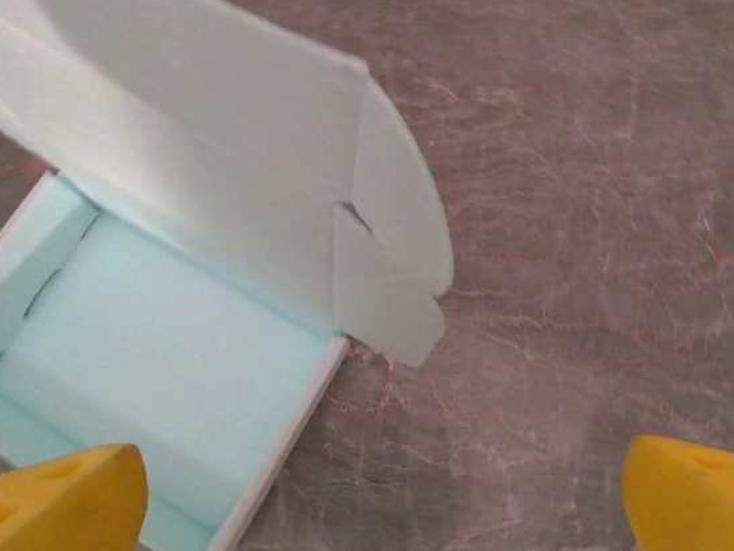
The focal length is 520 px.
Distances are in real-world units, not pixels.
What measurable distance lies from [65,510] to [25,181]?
0.850 ft

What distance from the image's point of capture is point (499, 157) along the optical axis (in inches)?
10.81

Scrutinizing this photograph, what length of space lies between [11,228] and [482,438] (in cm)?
22.8

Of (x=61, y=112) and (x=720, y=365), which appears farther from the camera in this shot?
(x=720, y=365)

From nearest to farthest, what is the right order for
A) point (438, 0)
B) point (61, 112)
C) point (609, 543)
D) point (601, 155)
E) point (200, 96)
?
point (200, 96) → point (61, 112) → point (609, 543) → point (601, 155) → point (438, 0)

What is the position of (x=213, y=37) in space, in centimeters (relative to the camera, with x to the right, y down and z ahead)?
(-2.7, -4.2, 9.0)

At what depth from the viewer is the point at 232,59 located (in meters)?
0.093

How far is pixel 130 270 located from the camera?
0.262 m

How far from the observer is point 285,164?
115 millimetres

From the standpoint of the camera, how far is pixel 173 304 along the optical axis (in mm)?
257

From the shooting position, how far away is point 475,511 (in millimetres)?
231

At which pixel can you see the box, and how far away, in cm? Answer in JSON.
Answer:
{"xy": [149, 340], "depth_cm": 25.2}

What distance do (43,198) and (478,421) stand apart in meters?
0.220

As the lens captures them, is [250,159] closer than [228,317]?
Yes

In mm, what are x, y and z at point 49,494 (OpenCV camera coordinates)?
(-44, 30, 73)

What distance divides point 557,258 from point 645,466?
0.607ft

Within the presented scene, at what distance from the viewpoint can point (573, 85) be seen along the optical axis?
28.5 cm

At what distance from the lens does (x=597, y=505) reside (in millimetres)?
230

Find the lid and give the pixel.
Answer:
(395, 220)
